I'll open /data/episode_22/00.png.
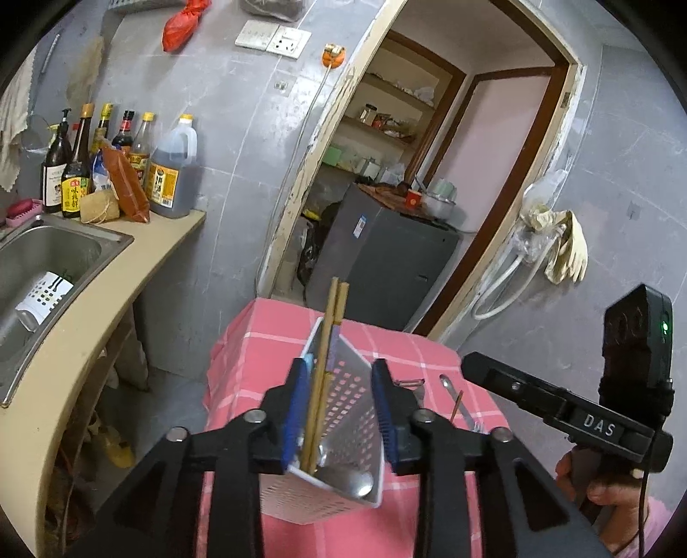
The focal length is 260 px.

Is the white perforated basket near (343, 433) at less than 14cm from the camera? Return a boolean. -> False
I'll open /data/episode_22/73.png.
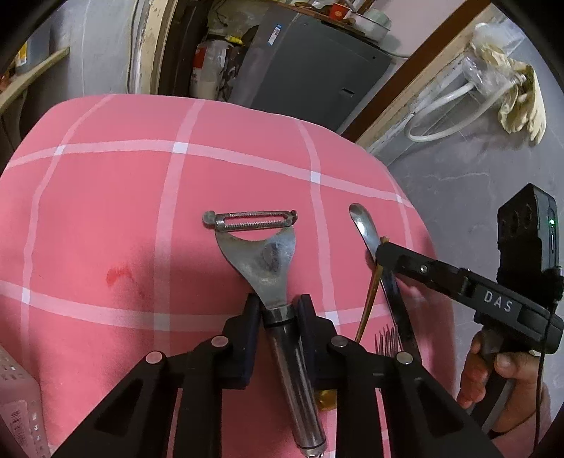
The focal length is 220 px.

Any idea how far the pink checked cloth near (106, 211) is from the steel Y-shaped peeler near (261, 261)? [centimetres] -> 9.8cm.
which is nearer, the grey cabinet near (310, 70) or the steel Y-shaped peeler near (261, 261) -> The steel Y-shaped peeler.
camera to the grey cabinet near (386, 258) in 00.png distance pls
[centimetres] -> 119.8cm.
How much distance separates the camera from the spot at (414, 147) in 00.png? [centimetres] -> 171.5cm.
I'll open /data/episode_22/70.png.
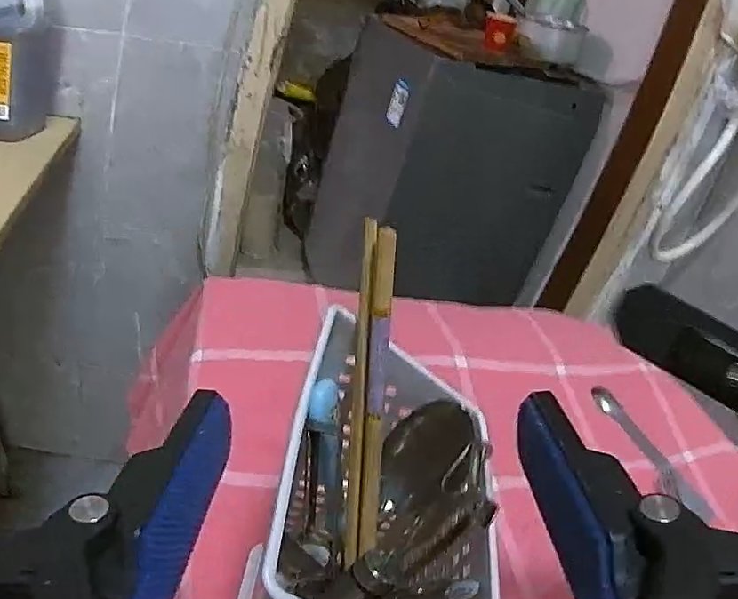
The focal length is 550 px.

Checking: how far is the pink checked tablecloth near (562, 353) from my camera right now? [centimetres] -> 48.5cm.
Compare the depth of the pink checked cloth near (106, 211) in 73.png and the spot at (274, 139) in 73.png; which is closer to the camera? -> The pink checked cloth near (106, 211) in 73.png.
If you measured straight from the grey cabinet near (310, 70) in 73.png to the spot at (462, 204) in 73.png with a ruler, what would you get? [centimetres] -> 73.4cm.
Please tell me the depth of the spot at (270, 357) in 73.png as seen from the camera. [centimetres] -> 11.1cm.
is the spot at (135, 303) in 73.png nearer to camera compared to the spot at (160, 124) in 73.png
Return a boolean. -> True
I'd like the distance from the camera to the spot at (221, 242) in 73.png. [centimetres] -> 11.9cm.
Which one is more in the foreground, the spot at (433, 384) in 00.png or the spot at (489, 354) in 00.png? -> The spot at (433, 384) in 00.png.
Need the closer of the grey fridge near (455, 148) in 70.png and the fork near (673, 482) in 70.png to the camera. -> The fork.
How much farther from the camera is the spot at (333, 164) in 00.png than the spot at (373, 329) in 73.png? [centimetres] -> 147.9cm.
